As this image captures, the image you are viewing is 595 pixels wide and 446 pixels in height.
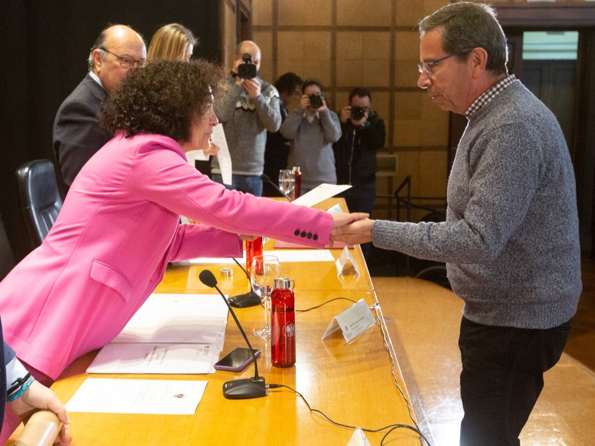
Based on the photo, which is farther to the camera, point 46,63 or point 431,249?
point 46,63

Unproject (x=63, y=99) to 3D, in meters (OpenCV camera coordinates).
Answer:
(-1.34, -0.71, 3.85)

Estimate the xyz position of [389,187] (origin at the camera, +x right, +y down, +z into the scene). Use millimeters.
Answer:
(910, -354, 6873)

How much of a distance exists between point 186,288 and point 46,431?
1083mm

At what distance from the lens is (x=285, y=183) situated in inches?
129

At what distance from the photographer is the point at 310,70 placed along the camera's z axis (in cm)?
671

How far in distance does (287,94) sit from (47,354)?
14.0 feet

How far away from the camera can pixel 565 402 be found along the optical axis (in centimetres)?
334

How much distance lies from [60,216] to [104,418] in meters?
0.56

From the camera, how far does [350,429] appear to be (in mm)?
1244

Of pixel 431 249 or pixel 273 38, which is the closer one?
pixel 431 249

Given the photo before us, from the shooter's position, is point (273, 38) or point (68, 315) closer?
point (68, 315)

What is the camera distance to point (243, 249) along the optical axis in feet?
6.96

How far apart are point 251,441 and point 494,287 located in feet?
2.41

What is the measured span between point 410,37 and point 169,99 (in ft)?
17.8

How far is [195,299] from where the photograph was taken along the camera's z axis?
1.99 m

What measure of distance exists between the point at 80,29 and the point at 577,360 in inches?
136

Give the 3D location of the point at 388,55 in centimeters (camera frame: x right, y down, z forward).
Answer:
(89, -165, 675)

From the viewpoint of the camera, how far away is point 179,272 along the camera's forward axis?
93.3 inches

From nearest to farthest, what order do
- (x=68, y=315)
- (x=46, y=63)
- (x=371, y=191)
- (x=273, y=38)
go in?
(x=68, y=315), (x=46, y=63), (x=371, y=191), (x=273, y=38)

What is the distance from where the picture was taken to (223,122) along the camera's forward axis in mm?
4483

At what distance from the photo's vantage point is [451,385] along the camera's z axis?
340 cm

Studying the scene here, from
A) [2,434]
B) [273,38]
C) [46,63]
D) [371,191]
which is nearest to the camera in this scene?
[2,434]
